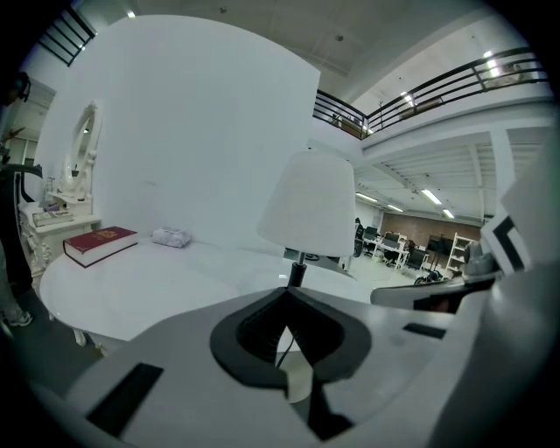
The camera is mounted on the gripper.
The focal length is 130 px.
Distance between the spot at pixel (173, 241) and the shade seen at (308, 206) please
60.6 centimeters.
